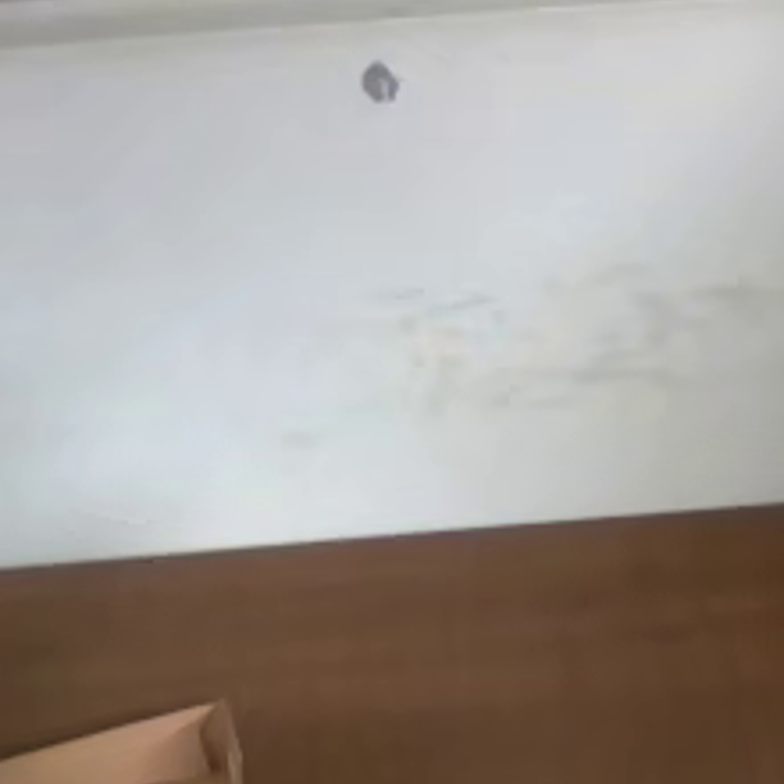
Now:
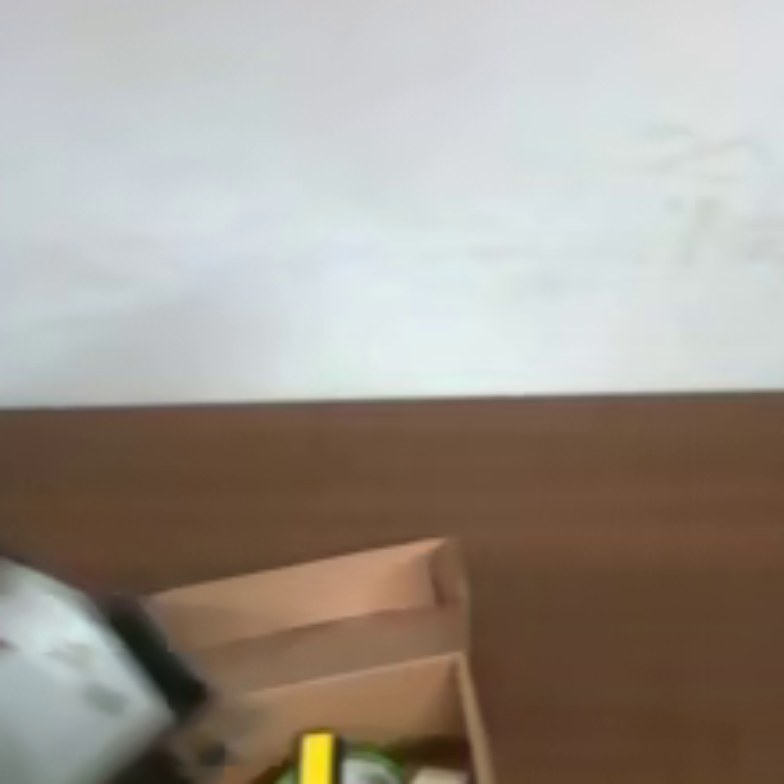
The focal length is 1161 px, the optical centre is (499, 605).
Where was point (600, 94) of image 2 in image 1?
[335, 262]
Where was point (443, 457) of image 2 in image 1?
[208, 614]
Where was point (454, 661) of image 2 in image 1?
out of view
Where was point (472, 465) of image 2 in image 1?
[238, 619]
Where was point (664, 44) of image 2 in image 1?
[393, 217]
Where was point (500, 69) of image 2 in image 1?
[234, 242]
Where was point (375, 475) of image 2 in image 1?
[139, 638]
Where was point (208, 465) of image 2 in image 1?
out of view
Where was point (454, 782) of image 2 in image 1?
out of view
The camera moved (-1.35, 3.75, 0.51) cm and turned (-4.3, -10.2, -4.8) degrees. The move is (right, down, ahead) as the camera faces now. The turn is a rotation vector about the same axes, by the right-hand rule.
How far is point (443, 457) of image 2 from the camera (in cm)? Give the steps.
Same point in image 1: (208, 614)
Lens distortion: small
Corrected for the turn = (208, 614) rotated by (4.3, 10.2, 4.8) degrees = (424, 512)
Shift in y = 512 - 457 = 55 px
Pixels from centre = 512 - 605 = -93 px
Depth = (focal length * move down - pixels from centre * move ahead) / shift = (1161 * 3.75 - (-93) * 0.51) / 55 = (4353.75 - (-47.43)) / 55 = 4401.18 / 55 = 80.0 cm
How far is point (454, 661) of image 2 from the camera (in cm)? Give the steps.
Same point in image 1: out of view, so can't triangulate
Depth by eye ~ 60.4 cm
